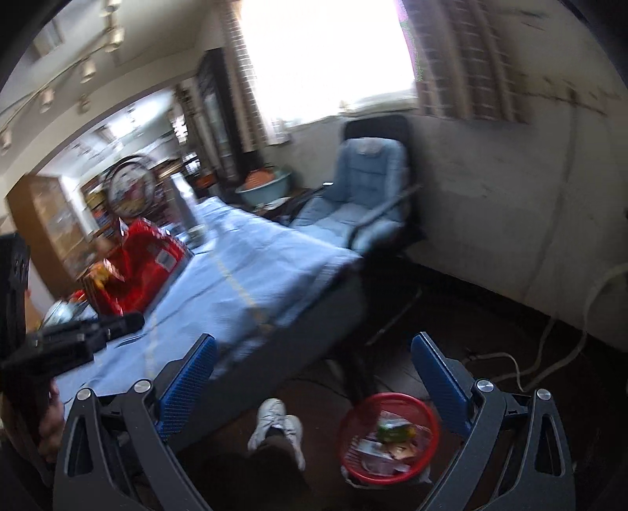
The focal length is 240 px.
Find a blue padded chair and give the pixel. Write 'n/a' for anything that's not in the picture. (365,189)
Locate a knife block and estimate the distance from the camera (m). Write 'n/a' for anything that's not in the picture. n/a
